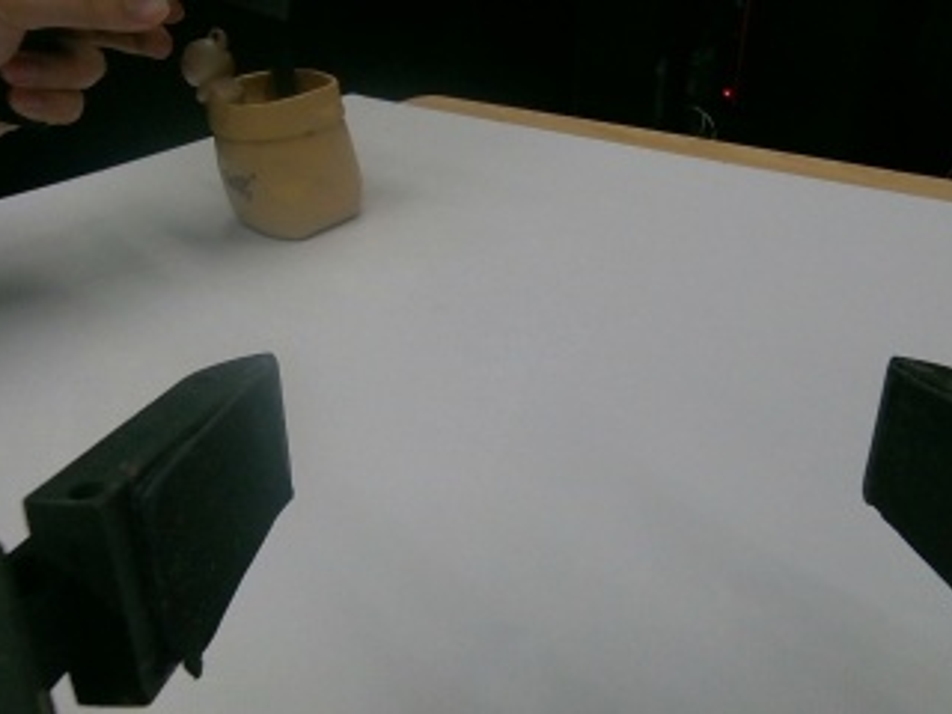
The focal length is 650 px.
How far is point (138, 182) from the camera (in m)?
0.463
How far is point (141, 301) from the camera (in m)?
0.320
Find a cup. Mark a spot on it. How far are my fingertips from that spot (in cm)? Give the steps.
Where the fingertips would meet: at (570, 406), depth ≈ 11.2 cm
Cup: at (287, 159), depth ≈ 34.3 cm
Ahead = object depth - fingertip depth = 34.3 - 11.2 = 23.1 cm
Right of the fingertips ≈ -13.2 cm
Down from the fingertips ≈ -11.5 cm
Total distance = √(ahead² + right² + down²) = √(23.1² + (-13.2)² + (-11.5)²) = 29.0 cm
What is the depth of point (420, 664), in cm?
15.7
